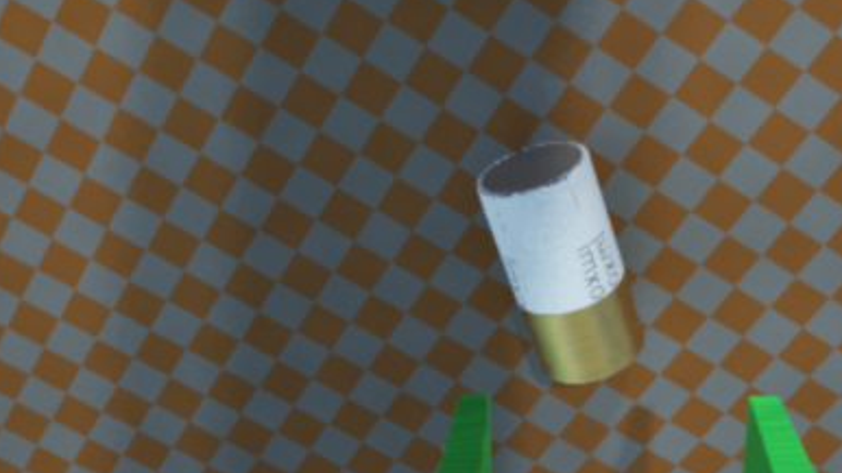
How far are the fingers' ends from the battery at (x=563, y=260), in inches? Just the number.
2.0

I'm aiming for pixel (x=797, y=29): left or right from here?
right

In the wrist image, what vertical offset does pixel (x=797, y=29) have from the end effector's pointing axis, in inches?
up: 2.2

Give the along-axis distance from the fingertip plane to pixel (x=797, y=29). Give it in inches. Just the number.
2.9

